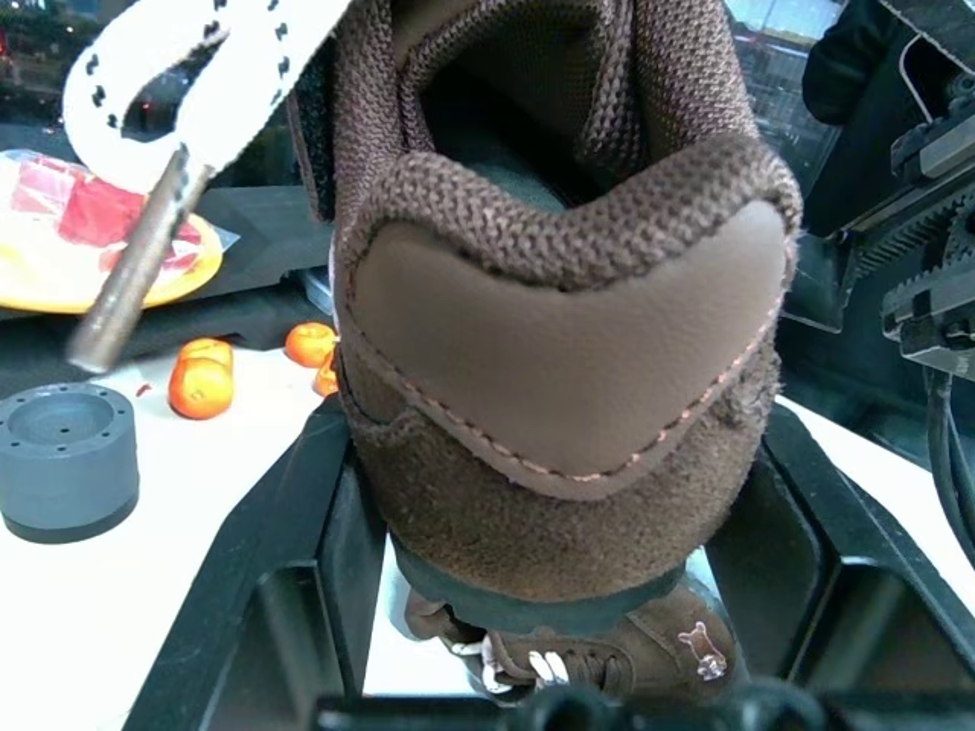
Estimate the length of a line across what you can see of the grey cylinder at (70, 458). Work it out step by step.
Real span: about 8.6 cm
Edge pixels: (70, 383), (70, 541)
Span in pixels = 541 - 383 = 158 px
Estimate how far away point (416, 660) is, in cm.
29.6
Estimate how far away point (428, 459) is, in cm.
6.4
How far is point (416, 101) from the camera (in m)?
0.072
